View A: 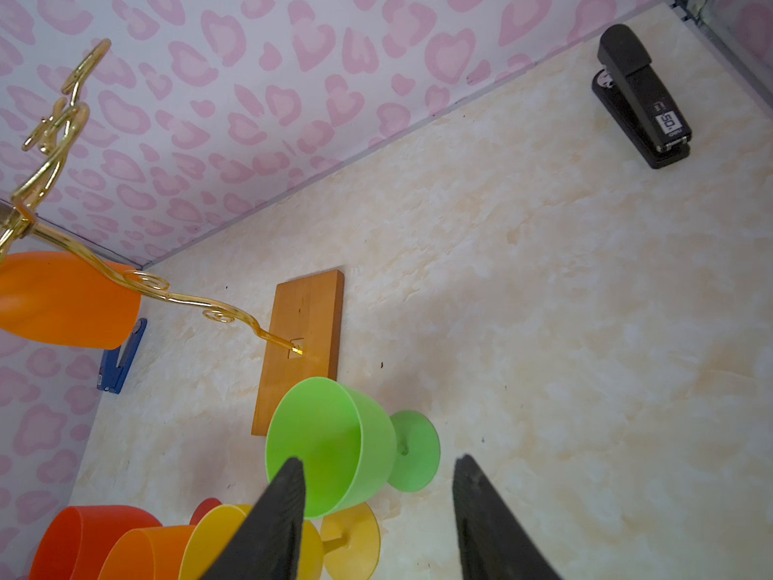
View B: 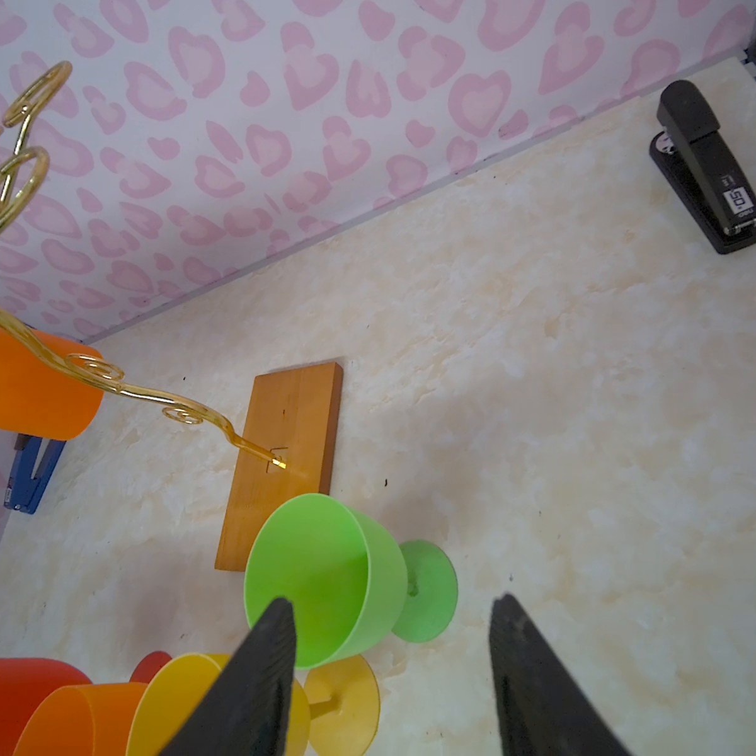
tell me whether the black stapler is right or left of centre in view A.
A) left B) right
B) right
